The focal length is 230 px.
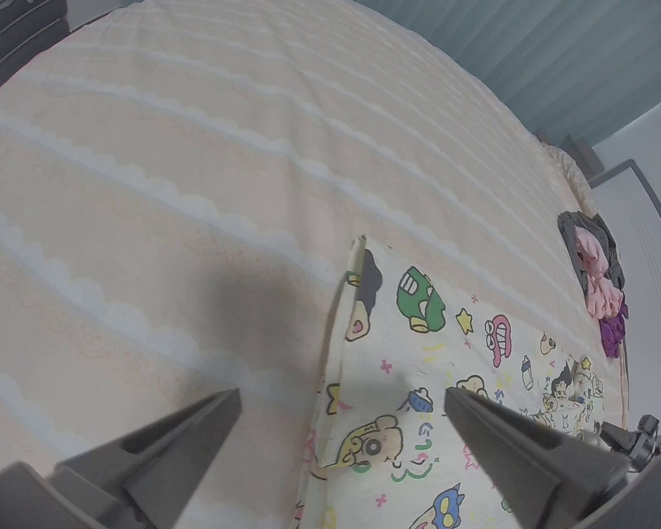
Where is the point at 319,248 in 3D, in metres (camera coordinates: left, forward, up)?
(0.007, 0.154, 0.011)

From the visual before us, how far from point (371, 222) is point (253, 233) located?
3.59 inches

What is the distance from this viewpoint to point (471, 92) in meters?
0.56

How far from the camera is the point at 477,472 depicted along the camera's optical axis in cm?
12.2

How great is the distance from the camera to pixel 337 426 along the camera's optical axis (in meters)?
0.10

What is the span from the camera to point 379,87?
0.959 feet

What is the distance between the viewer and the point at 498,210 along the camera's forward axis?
289 millimetres

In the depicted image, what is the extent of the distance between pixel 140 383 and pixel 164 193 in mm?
111

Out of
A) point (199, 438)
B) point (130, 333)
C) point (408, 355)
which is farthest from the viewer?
point (408, 355)

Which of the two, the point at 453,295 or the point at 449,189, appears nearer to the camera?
the point at 453,295

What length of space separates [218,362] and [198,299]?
0.114ft

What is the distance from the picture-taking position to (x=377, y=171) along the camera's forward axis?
0.21 meters

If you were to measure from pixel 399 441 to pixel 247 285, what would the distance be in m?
0.12

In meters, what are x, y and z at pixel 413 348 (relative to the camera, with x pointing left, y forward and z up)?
(-0.053, 0.138, -0.054)

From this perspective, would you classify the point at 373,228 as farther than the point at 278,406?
Yes

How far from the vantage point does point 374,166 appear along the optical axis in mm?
210

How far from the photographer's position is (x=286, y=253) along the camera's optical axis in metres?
0.14

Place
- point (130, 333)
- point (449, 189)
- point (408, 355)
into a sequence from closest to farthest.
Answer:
point (130, 333), point (408, 355), point (449, 189)

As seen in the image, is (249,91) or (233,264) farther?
(249,91)

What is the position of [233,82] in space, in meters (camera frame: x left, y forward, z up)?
(0.096, 0.189, 0.181)

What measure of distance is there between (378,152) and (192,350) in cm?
22.8

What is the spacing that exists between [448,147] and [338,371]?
33.5 cm

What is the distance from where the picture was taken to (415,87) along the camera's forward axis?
355 mm
